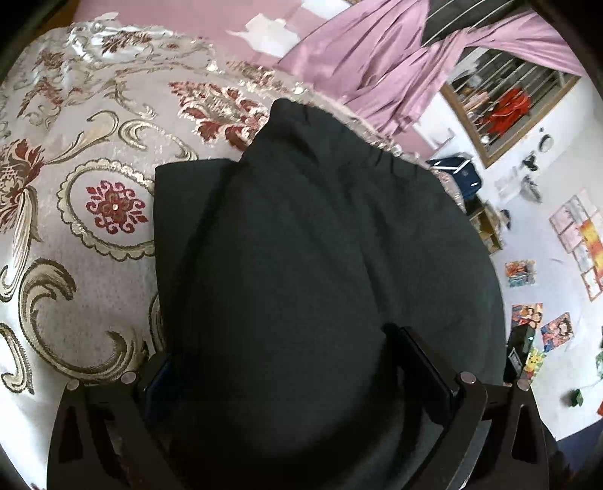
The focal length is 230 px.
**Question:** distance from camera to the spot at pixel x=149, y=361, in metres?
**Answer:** About 0.072 m.

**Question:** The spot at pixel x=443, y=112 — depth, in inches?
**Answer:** Close to 34.9 in.

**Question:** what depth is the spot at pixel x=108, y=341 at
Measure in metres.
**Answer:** 0.067 m from the camera.

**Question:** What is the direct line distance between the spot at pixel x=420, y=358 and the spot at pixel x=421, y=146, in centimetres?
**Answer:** 140.1 cm or so.

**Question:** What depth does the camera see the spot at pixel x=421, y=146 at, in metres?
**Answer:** The depth is 1.093 m.

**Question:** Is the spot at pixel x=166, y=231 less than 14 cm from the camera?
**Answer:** Yep

